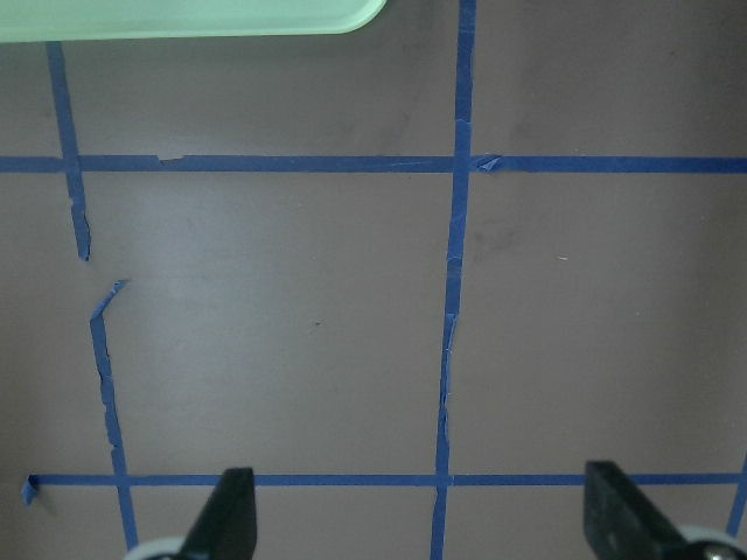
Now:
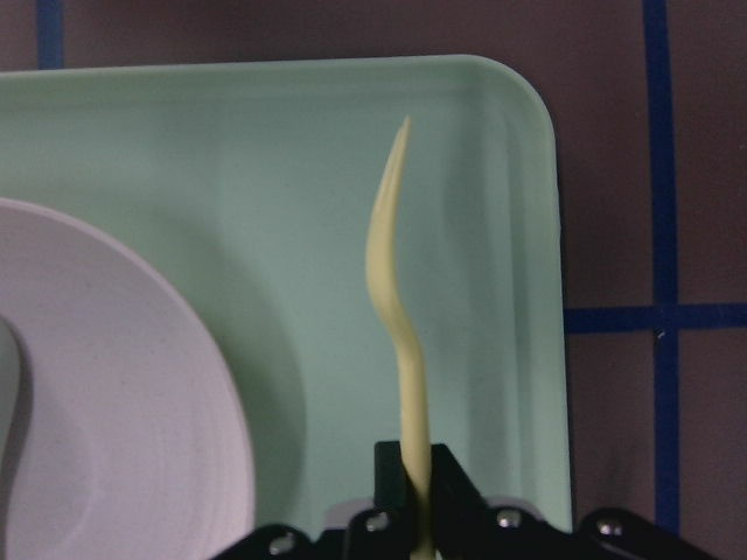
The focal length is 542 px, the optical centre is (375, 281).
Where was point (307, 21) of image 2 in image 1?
out of view
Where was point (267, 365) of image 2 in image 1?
out of view
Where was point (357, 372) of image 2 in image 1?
out of view
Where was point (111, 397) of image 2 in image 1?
out of view
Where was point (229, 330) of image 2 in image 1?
out of view
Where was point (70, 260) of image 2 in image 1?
out of view
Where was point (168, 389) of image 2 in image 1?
out of view
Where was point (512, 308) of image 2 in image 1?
out of view
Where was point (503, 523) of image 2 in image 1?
on the gripper
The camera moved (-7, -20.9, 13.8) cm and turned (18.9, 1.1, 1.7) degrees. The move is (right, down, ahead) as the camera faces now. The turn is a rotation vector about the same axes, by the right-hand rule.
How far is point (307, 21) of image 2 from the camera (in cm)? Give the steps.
In image 1: out of view, so can't triangulate
Estimated depth ≈ 20.3 cm
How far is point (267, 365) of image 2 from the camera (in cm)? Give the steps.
In image 1: out of view, so can't triangulate
Estimated depth ≈ 20.2 cm
